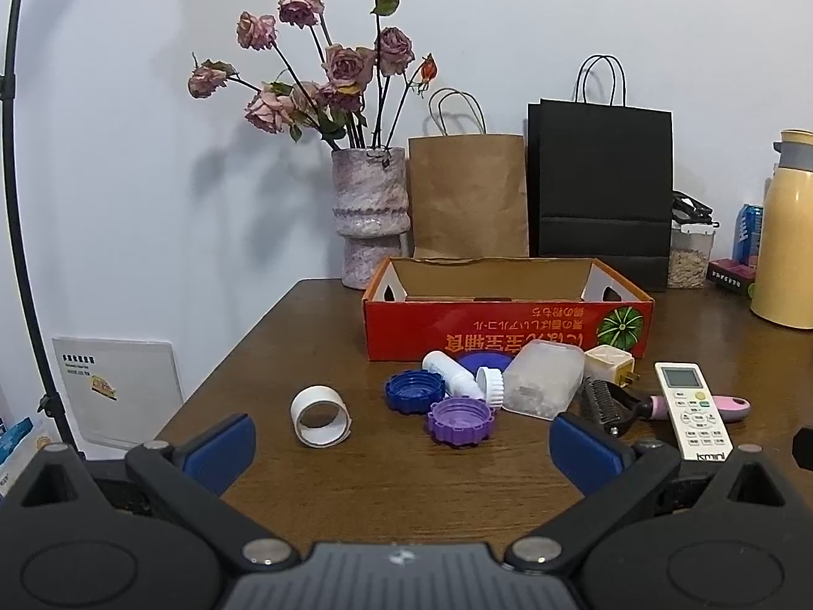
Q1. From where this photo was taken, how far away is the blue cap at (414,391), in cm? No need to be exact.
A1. About 41 cm

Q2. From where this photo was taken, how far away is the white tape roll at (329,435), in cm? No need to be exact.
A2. About 37 cm

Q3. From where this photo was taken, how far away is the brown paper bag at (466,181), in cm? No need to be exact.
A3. About 78 cm

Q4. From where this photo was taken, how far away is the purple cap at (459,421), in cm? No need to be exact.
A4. About 35 cm

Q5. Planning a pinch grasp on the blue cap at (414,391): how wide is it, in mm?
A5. About 53 mm

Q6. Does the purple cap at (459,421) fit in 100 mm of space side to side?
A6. Yes

